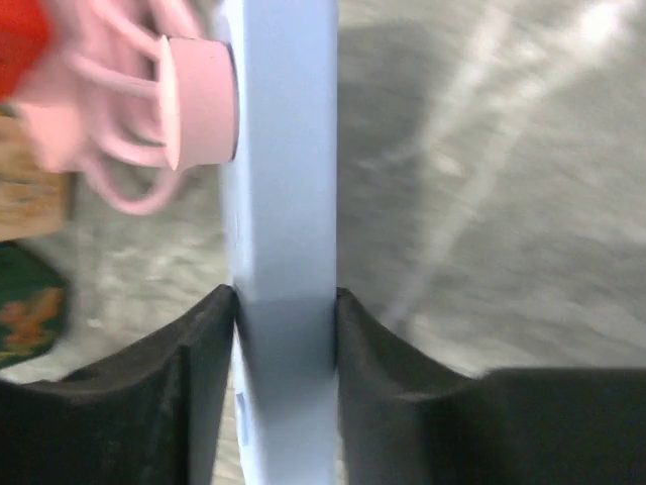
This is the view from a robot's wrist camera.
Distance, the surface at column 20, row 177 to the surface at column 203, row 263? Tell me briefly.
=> Estimated: 11.5 cm.
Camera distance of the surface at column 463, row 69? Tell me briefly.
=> Roughly 14.3 cm from the viewpoint.
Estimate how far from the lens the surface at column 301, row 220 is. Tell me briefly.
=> It's 12.0 cm away.
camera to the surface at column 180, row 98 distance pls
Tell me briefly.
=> Roughly 10.6 cm.
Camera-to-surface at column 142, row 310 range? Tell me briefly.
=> Around 24.1 cm.
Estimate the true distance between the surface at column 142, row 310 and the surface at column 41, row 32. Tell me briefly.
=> Roughly 14.4 cm.
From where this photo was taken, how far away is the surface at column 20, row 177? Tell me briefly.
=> 22.7 cm, roughly.
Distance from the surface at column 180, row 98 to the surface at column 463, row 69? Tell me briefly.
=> They're about 9.1 cm apart.
